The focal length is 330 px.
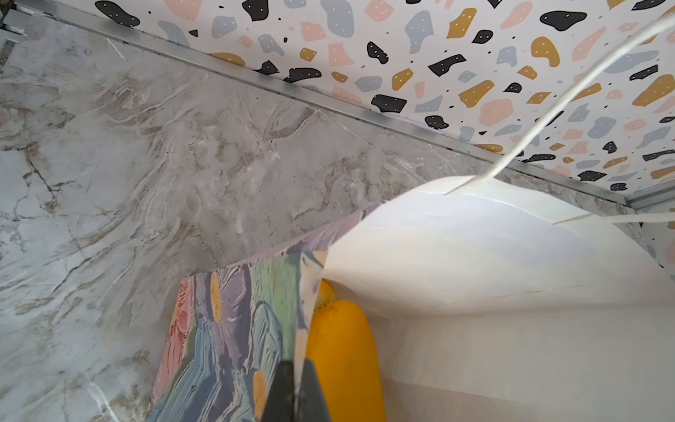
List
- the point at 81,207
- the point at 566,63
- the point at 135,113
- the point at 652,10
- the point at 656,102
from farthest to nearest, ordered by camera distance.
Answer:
the point at 656,102 → the point at 566,63 → the point at 652,10 → the point at 135,113 → the point at 81,207

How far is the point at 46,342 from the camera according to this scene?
24.4cm

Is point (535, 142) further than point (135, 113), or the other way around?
point (535, 142)

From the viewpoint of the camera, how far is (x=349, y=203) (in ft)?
1.443

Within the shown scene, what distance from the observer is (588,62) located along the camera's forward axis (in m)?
0.486

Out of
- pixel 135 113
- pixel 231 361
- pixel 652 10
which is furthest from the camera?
pixel 652 10

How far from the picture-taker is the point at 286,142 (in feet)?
1.381

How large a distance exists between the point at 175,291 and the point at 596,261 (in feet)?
1.033

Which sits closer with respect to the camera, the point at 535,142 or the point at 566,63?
the point at 566,63

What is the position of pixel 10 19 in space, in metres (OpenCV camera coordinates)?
(-0.371, -0.204, 0.311)

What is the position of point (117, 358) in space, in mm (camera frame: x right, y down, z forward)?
(-194, 121, 266)

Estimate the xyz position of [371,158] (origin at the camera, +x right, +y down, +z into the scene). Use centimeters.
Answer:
(4.6, -7.3, 48.6)

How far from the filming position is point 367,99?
1.735 ft

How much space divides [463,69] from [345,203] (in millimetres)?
250

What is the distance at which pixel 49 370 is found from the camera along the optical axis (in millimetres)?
240

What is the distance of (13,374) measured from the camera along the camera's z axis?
0.750 ft

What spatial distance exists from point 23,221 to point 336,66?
402 millimetres

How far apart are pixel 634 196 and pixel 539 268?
852mm

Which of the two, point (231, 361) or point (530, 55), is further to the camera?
point (530, 55)

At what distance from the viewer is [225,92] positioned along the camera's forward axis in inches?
15.71

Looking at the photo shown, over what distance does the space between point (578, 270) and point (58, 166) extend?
1.352 feet

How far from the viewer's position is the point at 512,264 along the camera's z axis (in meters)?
0.195

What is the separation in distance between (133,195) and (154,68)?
156mm
